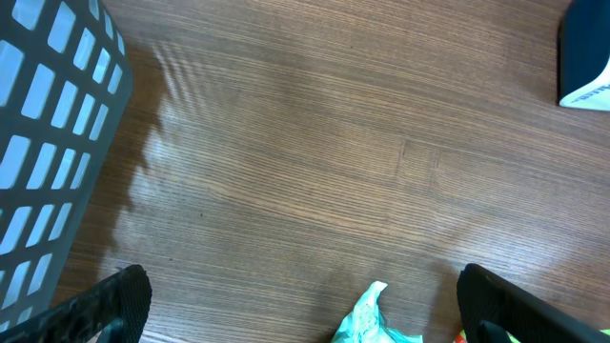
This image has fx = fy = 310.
The distance between the lens and the surface at (406, 25) is 31 cm.
From where the picture was taken, the surface at (57, 252) is about 22 cm away.
The surface at (352, 196) appears at a camera distance of 29 cm.
The depth offset of the surface at (162, 207) relative to the surface at (110, 329) is 19 cm.
The camera is separated from the surface at (183, 269) by 26 cm.
The direct distance between the surface at (406, 25) and the surface at (57, 252) works out to 36 cm.
From the look of it, the surface at (500, 270) is 30 cm from the camera.
